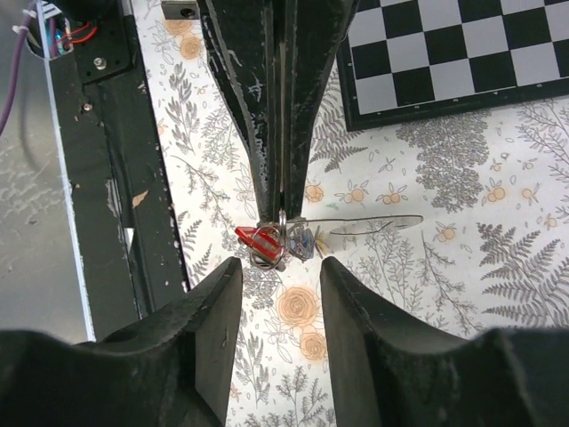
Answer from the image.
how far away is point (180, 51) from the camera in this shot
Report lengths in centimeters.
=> Approx. 45.0 cm
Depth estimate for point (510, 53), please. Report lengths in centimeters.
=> Approx. 35.8 cm
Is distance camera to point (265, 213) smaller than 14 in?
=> Yep
